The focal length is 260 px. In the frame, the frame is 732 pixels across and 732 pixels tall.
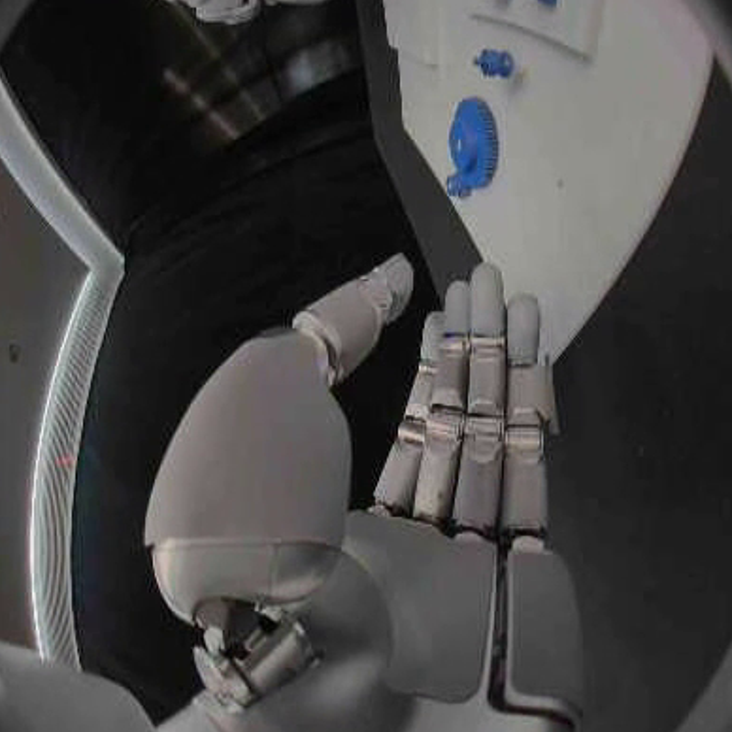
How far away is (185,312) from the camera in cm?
106.5

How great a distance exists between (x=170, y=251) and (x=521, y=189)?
1.85m

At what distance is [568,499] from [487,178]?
0.22 metres

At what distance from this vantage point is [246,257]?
1102 mm

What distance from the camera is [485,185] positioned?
18.4 centimetres

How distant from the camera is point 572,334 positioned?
0.428 feet

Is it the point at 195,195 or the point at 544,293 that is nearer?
the point at 544,293

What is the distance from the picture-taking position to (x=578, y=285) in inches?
4.58

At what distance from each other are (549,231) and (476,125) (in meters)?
0.09

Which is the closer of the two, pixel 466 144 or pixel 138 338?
pixel 466 144

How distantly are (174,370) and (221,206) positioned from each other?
2.929 feet

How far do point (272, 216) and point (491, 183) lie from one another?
1.24m

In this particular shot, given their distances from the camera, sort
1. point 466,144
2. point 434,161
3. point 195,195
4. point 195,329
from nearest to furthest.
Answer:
point 466,144 → point 434,161 → point 195,329 → point 195,195

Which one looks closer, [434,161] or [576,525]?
[576,525]

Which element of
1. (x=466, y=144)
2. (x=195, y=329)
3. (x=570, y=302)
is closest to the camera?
(x=570, y=302)

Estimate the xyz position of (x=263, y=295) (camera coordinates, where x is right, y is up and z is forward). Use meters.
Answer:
(-0.423, 0.234, 0.994)

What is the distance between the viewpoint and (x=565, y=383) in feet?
0.50

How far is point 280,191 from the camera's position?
4.027 feet

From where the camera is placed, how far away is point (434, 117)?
0.819ft

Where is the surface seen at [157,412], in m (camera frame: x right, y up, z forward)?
(-0.905, -0.161, 0.892)

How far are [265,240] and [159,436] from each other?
85.2 cm

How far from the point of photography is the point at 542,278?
150 millimetres

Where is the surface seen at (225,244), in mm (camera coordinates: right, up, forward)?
(-738, 516, 1179)
